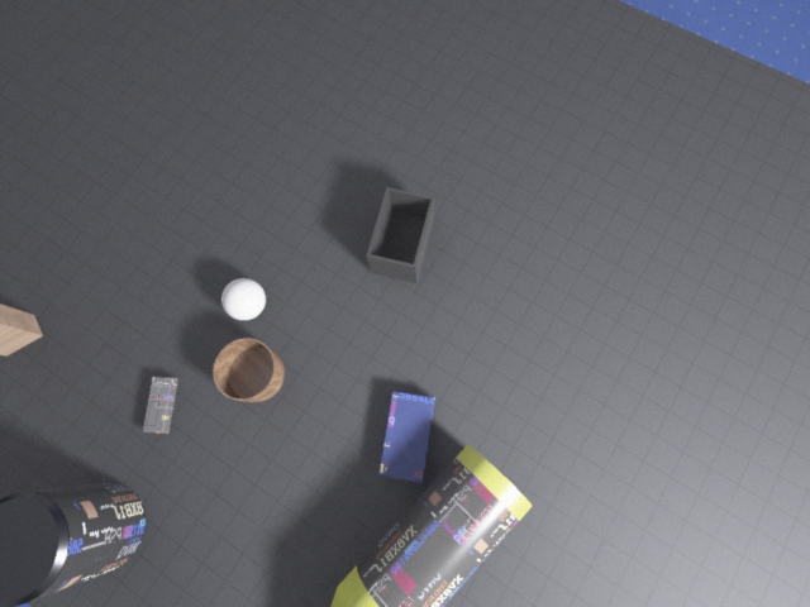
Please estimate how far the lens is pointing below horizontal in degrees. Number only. 74
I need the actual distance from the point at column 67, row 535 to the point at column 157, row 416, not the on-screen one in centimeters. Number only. 12.7
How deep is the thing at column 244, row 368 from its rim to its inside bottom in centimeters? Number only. 3.0
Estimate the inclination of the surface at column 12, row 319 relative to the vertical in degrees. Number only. 0
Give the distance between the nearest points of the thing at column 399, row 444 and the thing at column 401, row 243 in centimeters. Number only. 10.9
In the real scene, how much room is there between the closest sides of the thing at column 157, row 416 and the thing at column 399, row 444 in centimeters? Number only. 20.1
